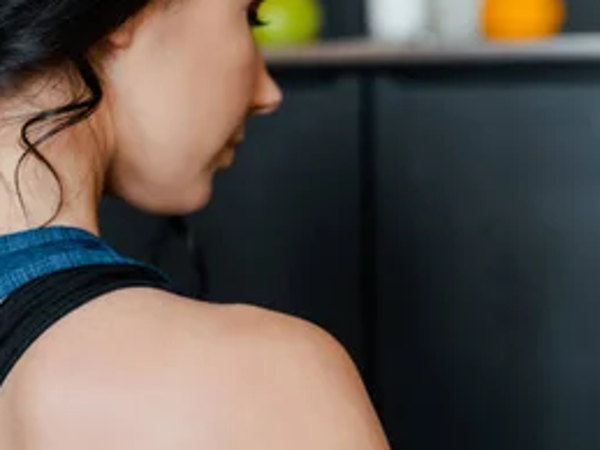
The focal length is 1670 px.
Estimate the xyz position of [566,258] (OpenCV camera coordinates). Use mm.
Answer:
(273, 34, 1731)

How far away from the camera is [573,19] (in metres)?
3.69

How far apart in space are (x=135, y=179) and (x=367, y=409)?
0.78 feet

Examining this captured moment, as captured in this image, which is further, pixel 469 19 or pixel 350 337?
pixel 469 19

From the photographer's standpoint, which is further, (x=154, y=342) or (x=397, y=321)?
(x=397, y=321)

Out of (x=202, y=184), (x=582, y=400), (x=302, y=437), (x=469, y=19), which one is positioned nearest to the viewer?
(x=302, y=437)

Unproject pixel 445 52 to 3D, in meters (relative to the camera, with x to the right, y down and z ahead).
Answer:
(0.15, -0.18, 1.75)

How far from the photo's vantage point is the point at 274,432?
0.74m

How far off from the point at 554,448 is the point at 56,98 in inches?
39.7

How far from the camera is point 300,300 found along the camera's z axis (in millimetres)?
1847

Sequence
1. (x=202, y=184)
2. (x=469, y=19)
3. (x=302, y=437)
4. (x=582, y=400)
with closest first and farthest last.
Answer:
1. (x=302, y=437)
2. (x=202, y=184)
3. (x=582, y=400)
4. (x=469, y=19)

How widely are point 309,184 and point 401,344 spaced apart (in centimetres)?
20

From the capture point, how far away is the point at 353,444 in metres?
0.75

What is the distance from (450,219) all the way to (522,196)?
0.08m

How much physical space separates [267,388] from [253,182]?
3.67 feet

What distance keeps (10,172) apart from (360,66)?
3.25 ft

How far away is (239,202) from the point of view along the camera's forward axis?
1.86 meters

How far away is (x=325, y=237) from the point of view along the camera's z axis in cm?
183

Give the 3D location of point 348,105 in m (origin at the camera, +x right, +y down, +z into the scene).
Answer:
(0.05, -0.13, 1.81)

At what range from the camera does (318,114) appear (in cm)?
182

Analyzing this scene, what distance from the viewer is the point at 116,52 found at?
88 centimetres

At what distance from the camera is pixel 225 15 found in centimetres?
91
